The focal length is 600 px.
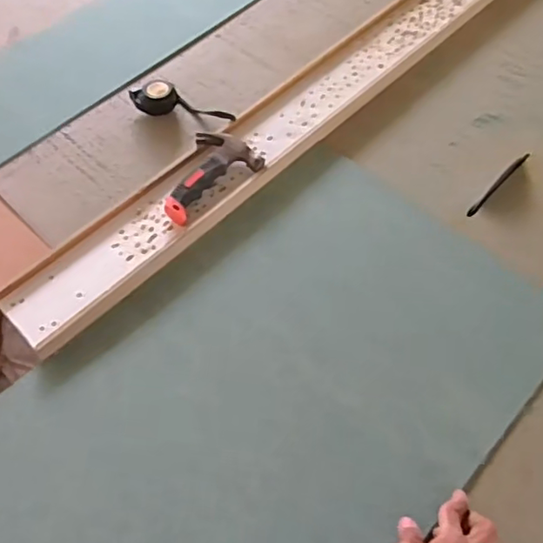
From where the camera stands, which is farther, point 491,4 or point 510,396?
point 491,4

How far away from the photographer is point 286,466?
2.176 feet

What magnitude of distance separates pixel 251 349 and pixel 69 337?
225 millimetres

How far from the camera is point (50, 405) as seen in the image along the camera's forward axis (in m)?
0.669

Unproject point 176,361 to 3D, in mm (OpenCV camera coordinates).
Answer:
(-113, 105, 704)

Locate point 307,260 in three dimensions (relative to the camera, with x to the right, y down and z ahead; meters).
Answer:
(0.045, -0.015, 0.767)

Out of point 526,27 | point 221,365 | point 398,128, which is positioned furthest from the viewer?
point 526,27

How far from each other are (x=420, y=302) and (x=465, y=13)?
0.595 meters

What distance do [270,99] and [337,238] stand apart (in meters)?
0.284

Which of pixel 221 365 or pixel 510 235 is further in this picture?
pixel 510 235

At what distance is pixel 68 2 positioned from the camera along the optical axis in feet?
3.560

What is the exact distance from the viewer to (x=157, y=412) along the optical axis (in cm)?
67.0

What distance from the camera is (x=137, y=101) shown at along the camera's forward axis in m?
0.920

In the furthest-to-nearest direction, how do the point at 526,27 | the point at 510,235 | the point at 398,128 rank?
the point at 526,27
the point at 398,128
the point at 510,235

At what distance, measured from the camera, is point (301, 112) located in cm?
91.8

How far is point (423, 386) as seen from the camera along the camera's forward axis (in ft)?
2.328

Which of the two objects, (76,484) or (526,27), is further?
(526,27)

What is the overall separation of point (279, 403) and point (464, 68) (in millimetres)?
649

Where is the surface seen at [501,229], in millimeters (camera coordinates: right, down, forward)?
(310, -59, 834)

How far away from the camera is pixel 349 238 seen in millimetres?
775

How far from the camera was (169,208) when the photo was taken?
79.6cm

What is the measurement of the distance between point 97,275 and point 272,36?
0.559 metres

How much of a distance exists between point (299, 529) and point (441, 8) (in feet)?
2.904
